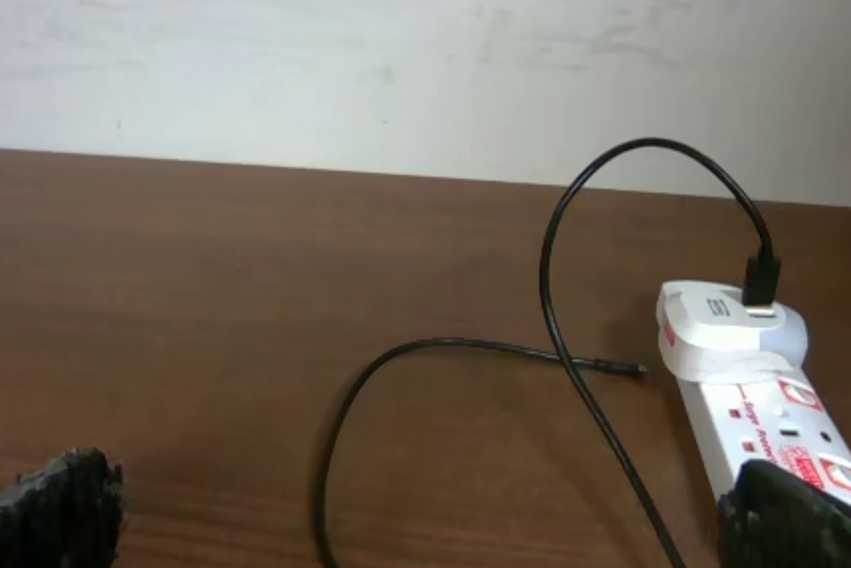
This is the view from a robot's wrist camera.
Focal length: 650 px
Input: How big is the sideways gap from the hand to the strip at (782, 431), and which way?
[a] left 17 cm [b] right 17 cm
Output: b
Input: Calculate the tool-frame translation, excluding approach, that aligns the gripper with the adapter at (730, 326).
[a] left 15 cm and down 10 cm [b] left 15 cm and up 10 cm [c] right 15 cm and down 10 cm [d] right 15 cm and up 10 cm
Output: c
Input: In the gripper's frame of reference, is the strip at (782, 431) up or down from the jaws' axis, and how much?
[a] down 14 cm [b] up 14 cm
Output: a
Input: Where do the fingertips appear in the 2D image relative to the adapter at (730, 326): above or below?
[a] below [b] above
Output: a
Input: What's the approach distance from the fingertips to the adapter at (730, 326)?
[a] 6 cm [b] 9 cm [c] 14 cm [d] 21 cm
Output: d
